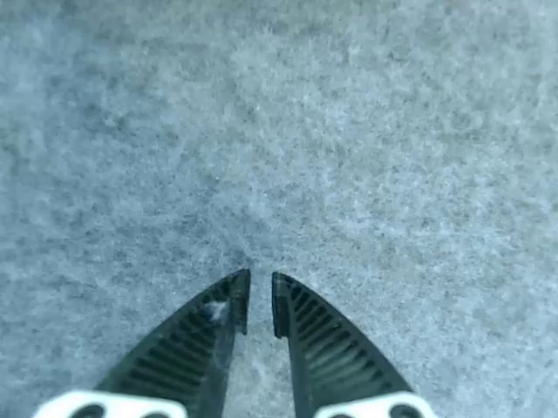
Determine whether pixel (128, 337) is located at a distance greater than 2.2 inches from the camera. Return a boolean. true
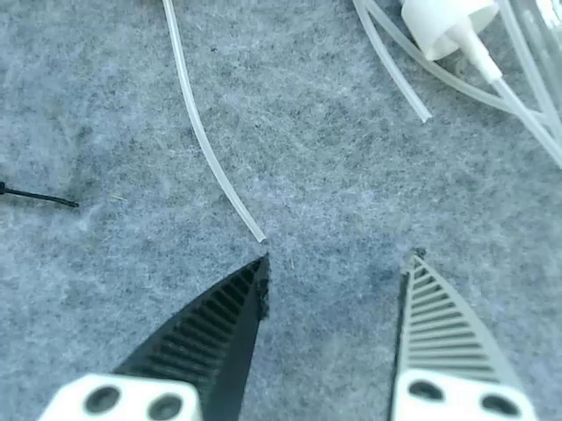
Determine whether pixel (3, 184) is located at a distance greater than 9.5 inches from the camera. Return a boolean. false
